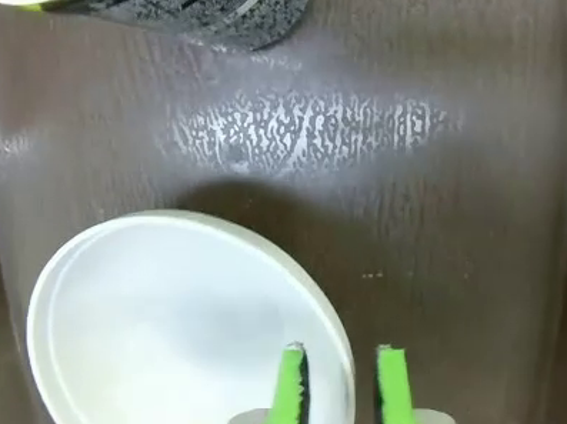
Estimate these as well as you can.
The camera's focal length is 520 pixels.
What's the distance to pixel x=73, y=184 from the camera position?
A) 21 centimeters B) 44 centimeters C) 196 centimeters D) 93 centimeters
Answer:
A
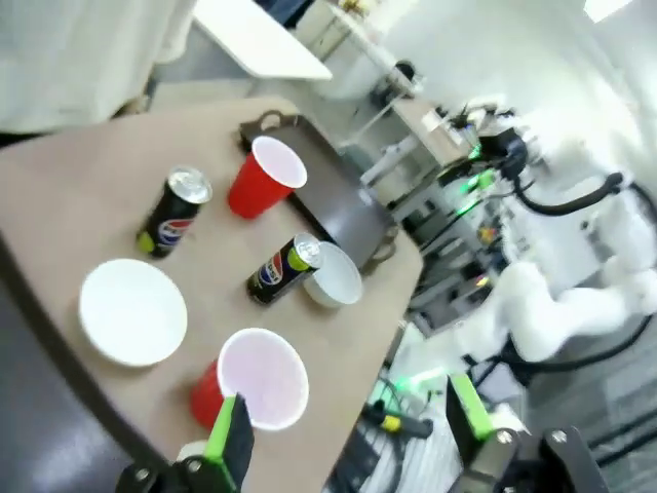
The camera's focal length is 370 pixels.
What's the distance to pixel x=544, y=42 from the camera position?
A) 304 centimeters B) 593 centimeters
Answer:
A
